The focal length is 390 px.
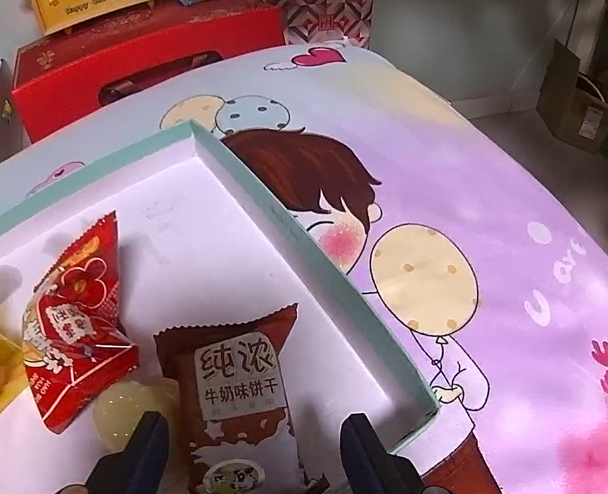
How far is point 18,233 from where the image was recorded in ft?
0.69

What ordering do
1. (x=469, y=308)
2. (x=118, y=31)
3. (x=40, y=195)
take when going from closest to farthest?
(x=469, y=308)
(x=40, y=195)
(x=118, y=31)

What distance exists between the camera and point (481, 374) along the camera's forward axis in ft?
0.53

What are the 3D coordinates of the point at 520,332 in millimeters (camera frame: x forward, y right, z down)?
(179, 115, 39)

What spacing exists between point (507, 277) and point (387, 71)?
0.24 metres

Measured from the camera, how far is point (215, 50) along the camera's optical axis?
0.42 m

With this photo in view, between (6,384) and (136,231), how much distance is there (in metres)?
0.12

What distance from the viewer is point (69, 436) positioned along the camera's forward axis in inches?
5.45

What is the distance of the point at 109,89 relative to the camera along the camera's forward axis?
37.4 cm

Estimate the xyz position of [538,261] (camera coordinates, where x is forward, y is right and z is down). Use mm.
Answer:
(210, 146, 2)

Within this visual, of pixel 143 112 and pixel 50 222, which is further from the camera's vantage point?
pixel 143 112

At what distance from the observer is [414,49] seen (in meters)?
0.90

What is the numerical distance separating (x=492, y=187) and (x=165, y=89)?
11.89 inches

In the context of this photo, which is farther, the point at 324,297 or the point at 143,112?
the point at 143,112

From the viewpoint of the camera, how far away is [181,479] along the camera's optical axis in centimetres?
12.9

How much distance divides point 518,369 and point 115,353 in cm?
18.3

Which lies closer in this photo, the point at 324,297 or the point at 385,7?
the point at 324,297

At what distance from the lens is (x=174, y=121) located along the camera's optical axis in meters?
0.30

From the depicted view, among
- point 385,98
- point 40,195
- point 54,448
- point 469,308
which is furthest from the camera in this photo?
point 385,98

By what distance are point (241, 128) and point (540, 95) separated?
1526mm

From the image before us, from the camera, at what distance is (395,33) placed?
842mm

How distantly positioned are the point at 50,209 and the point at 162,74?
254 millimetres

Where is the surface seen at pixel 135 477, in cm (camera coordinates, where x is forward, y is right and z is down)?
(7.4, -3.9, 5.4)
